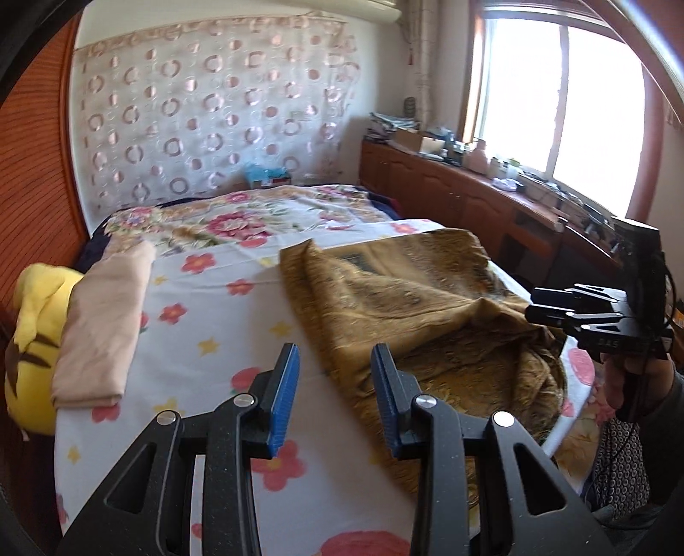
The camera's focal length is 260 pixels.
**Please report the distance between the lens and the spot at [496, 406]. Report lengths in m. Just the number.**
0.20

**Please report the distance between the lens and the spot at [133, 167]. Report lengths in m. Just the number.**
1.35

**Please report the distance between the lens and the spot at [522, 300]. Report lengths in m. Just the number.**
0.34

**Please report the distance between the lens and the spot at [332, 172]. Report lengths in m. Just the number.**
2.11

**Please report the distance between the lens and the spot at [471, 86]. Report lengths in m. Just the number.**
1.31

**Please report the distance between the lens and the spot at [367, 185]. Report lengths in m. Just the number.**
2.18

**What's the depth to the spot at [468, 88], in m? Just the number.**
1.34

